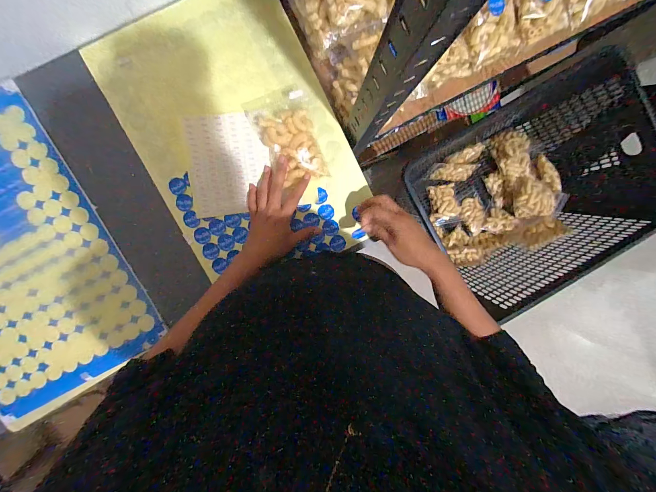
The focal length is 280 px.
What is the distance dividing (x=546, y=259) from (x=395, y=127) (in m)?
0.526

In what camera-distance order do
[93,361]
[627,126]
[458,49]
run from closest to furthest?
1. [458,49]
2. [93,361]
3. [627,126]

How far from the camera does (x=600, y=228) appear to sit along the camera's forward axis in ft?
2.271

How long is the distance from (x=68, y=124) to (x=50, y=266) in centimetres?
22.9

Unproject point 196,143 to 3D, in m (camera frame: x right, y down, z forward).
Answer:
(-0.209, -0.163, 0.449)

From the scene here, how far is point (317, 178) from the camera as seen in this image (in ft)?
1.572

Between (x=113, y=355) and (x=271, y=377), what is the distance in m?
0.284

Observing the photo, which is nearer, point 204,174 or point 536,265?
point 204,174

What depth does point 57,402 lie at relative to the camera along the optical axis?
473 mm

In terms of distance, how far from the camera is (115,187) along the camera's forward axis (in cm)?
46.9

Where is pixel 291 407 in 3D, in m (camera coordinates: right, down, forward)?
(-0.055, 0.244, 0.425)

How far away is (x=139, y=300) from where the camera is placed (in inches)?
18.90

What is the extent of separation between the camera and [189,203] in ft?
1.542

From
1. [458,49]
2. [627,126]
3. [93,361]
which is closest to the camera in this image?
[458,49]

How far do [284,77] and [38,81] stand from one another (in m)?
0.370

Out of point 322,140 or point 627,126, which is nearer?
point 322,140

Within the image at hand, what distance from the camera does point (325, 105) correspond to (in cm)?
47.0

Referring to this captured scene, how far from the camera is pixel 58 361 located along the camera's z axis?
474 millimetres

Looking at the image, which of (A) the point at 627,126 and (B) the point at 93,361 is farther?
(A) the point at 627,126

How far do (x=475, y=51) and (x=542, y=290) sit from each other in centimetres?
50.4

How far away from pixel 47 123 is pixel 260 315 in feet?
1.456

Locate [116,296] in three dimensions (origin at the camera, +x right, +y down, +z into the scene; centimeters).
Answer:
(-35.4, 8.4, 47.3)

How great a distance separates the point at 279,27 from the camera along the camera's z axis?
0.454 m
